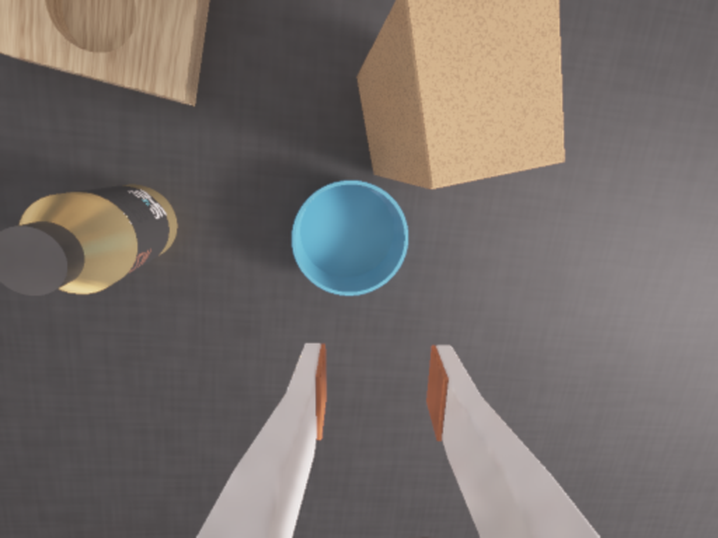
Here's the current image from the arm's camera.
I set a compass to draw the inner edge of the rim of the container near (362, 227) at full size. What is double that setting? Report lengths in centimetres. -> about 7 cm
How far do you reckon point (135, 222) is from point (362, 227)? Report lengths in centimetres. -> about 14 cm
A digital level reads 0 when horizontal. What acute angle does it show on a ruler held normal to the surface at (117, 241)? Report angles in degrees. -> about 30 deg
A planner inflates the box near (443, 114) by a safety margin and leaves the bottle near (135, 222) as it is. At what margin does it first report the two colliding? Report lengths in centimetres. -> about 14 cm
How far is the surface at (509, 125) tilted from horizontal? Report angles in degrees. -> about 0 deg
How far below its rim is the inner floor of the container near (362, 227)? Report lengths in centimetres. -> about 3 cm
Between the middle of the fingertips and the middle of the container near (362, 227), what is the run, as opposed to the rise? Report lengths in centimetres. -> about 2 cm
